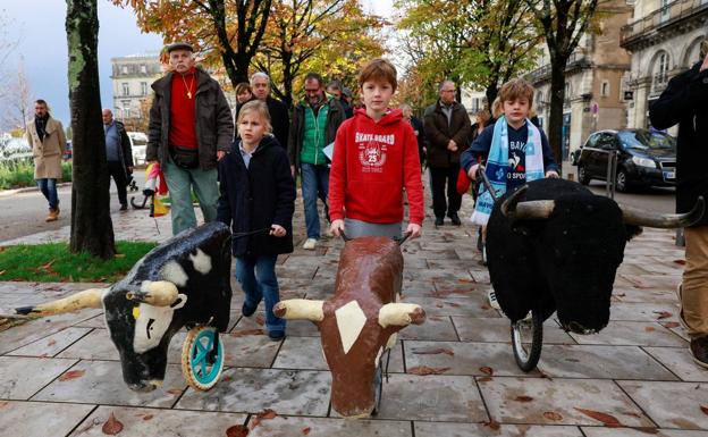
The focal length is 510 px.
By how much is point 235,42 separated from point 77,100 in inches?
409

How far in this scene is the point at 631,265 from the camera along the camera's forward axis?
682 cm

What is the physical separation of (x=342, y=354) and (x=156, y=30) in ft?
40.0

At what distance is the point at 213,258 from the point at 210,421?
94 cm

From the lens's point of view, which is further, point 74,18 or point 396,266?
point 74,18

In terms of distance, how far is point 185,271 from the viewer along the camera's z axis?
9.54 feet

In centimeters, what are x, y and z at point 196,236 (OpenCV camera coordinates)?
(-95, 11, 312)

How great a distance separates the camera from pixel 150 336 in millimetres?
2703

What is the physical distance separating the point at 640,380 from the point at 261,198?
3.00 meters

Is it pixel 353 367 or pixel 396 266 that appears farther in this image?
pixel 396 266

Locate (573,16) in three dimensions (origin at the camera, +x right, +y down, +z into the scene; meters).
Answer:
(5.54, -5.10, 12.96)

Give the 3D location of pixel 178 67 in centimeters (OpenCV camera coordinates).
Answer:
(-185, -159, 542)

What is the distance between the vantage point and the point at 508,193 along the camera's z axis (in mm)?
3355

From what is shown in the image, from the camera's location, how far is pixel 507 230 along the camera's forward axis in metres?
3.31

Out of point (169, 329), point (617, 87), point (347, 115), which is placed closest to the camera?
point (169, 329)

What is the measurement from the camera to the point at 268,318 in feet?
13.7

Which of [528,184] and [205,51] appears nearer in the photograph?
[528,184]

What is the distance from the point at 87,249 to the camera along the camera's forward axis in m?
6.43

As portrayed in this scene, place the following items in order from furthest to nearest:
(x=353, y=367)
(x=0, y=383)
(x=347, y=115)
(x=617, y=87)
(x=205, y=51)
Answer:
1. (x=617, y=87)
2. (x=205, y=51)
3. (x=347, y=115)
4. (x=0, y=383)
5. (x=353, y=367)

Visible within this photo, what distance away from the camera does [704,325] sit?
3727mm

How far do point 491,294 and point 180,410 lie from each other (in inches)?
118

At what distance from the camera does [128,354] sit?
8.87 feet

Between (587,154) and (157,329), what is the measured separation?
1773 centimetres
